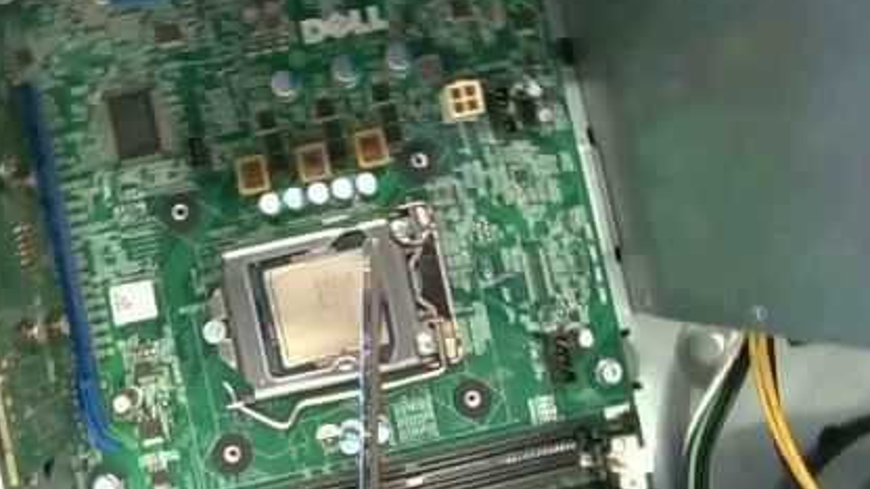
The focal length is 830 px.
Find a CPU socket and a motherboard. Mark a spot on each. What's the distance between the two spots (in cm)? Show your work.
CPU socket: pixel (287, 299), depth ≈ 24.8 cm
Motherboard: pixel (67, 212), depth ≈ 25.2 cm
Gap across the image ≈ 7.2 cm
Depth gap = 25.2 - 24.8 = 0.4 cm
Straight-line distance = √(gap across the image² + depth gap²) = √(7.2² + 0.4²) = 7.2 cm
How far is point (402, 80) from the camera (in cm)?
25.8
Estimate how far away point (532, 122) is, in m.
0.258
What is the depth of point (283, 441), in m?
0.251
